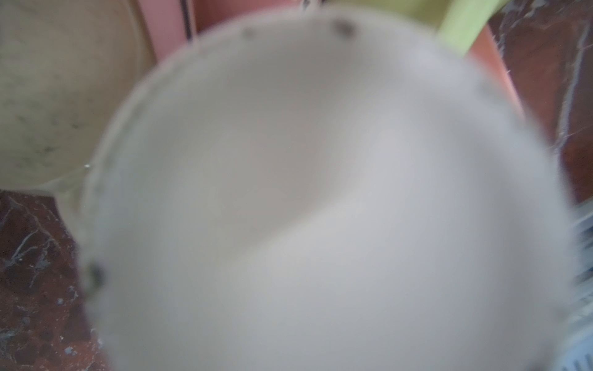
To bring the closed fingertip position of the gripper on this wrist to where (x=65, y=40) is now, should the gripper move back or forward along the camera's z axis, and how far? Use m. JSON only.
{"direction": "back", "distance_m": 0.034}

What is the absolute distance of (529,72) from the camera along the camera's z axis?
0.148 metres

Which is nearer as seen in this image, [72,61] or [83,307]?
[72,61]

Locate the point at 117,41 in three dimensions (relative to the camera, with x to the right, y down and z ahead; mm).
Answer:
(-60, -46, 71)

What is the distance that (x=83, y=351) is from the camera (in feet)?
0.528

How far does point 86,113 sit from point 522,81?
0.248 m

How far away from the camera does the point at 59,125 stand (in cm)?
6.4

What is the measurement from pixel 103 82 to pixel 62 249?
0.509ft

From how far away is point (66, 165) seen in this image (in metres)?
0.072

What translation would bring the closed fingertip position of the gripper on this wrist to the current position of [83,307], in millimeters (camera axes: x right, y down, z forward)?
(-159, 36, 63)

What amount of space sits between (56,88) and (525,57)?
25.5 centimetres

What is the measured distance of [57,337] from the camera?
0.522 feet

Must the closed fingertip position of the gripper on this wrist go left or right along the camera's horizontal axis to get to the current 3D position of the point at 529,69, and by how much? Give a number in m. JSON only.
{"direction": "right", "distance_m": 0.167}

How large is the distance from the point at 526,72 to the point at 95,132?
25.2cm

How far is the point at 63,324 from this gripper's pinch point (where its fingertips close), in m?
0.193

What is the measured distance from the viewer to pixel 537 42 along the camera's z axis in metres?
0.146

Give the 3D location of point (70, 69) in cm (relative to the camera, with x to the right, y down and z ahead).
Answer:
(-6.7, -3.2, 6.2)

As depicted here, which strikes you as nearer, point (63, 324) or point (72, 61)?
point (72, 61)

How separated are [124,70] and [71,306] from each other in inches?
7.27

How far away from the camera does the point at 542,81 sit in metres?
0.149

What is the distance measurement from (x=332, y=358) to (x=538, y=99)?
215 mm

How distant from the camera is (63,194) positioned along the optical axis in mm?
79

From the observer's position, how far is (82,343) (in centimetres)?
16.0

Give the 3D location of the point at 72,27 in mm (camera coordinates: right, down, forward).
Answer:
(-66, -43, 61)
